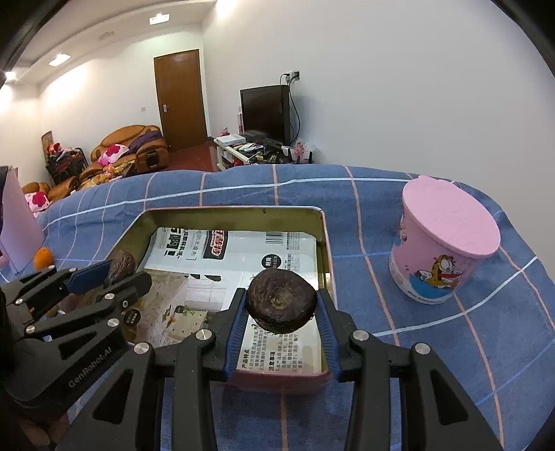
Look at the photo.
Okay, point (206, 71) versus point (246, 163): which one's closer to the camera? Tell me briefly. Point (246, 163).
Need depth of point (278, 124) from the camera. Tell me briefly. It's about 1.337 m away.
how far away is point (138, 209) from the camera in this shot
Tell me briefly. It's about 0.243 m away.
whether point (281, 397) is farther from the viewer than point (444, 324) Nope.
